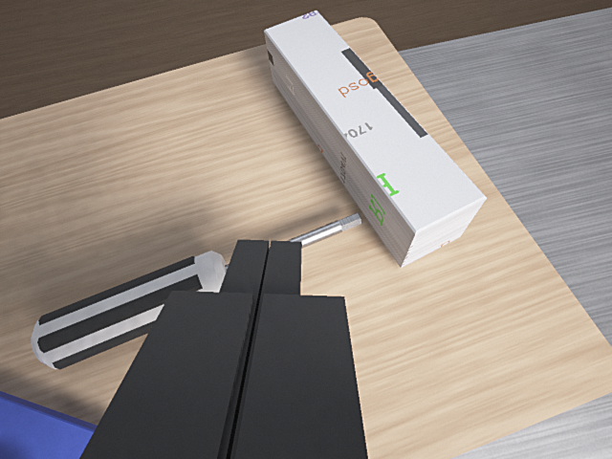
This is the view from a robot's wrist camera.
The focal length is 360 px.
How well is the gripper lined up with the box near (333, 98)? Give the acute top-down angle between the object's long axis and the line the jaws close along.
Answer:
62°
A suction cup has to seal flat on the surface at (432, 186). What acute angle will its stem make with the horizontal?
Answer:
90°
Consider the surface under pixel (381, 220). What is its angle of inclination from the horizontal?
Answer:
90°
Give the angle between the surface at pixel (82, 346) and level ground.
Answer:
53°
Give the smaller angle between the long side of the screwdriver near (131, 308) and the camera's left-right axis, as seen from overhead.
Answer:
23°
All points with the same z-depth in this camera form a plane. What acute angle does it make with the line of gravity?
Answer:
62°
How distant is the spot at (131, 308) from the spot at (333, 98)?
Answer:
0.12 m
